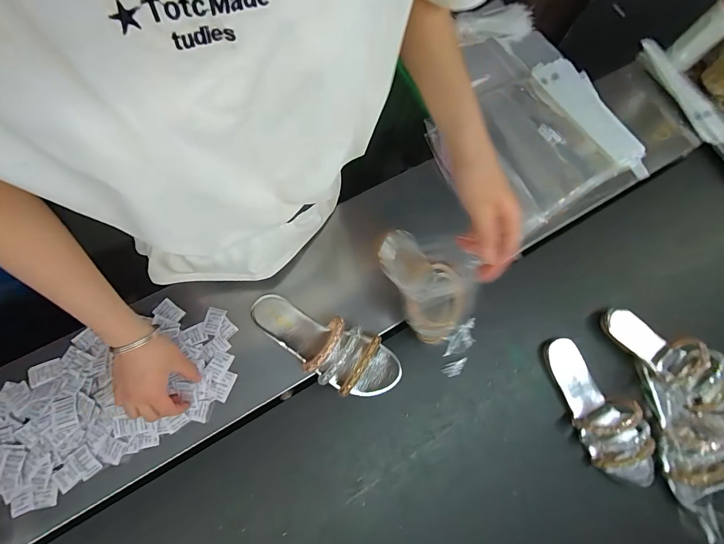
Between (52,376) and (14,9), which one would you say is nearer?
(14,9)

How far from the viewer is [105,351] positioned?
49.6 cm

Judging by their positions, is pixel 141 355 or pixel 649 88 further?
pixel 649 88

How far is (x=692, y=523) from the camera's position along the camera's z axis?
53.3 cm

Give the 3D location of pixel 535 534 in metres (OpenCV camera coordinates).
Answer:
(0.261, 0.397, 0.510)

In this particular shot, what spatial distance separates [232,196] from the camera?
302 mm

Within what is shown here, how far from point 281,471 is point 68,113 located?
511 mm

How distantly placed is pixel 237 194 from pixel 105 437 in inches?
16.24

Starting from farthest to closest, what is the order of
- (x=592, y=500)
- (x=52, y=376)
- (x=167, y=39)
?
(x=592, y=500) → (x=52, y=376) → (x=167, y=39)

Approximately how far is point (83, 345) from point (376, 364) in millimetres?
436

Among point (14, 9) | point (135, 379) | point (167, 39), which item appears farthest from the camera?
point (135, 379)

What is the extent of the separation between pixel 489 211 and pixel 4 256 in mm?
453

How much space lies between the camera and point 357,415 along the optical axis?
21.24 inches

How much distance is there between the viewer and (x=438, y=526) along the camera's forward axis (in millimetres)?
497

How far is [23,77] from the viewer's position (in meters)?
0.15

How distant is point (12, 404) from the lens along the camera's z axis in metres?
0.47

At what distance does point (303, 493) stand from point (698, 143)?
3.427 ft

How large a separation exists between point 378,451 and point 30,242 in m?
0.50

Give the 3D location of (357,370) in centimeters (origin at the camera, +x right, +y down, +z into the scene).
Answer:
(-0.6, 13.9, 47.7)

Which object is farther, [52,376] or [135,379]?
[52,376]

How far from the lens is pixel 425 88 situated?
1.112 feet

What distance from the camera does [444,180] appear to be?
64.1cm

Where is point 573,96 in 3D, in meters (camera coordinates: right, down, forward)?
(0.452, -0.375, 0.721)
